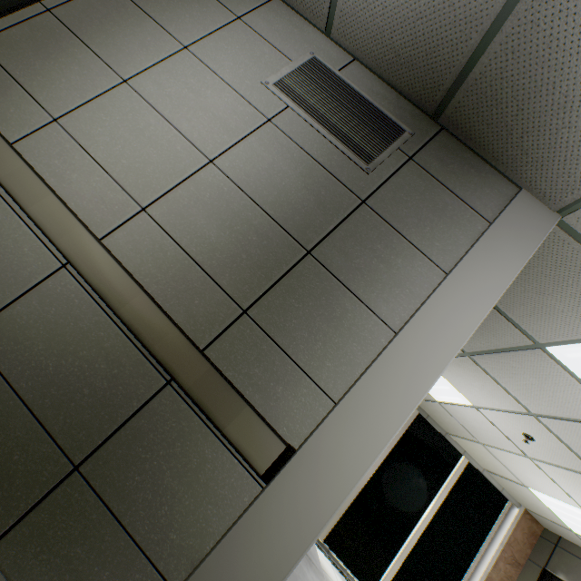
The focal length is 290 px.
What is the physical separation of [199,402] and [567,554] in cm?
793

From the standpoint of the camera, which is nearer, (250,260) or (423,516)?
(250,260)

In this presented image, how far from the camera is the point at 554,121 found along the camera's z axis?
1542 mm

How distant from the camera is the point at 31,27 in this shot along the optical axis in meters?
1.91

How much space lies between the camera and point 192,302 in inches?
58.7

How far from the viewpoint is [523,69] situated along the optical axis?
4.90ft

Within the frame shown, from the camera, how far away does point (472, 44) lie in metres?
1.57

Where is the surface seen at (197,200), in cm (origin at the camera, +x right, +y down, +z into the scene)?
(-53, -52, 166)

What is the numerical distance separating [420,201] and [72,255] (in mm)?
1970

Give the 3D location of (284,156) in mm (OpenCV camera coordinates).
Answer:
(-37, -832, 1806)

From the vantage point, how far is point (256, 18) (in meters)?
2.13

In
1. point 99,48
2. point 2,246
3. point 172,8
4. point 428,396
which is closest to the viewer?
point 2,246

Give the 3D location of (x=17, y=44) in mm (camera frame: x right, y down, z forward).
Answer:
(-1745, -1571, 1858)

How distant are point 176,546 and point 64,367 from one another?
36.2 inches

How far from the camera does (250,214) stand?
1668 mm

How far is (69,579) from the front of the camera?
44.7 inches

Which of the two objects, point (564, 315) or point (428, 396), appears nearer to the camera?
point (564, 315)

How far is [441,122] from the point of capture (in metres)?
1.96

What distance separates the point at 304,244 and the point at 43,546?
1.73 metres

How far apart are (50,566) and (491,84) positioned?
3086 mm

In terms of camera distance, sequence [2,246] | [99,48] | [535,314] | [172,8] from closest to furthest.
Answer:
[2,246] → [99,48] → [172,8] → [535,314]

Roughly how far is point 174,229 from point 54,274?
0.63m

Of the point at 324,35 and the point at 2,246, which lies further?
the point at 324,35
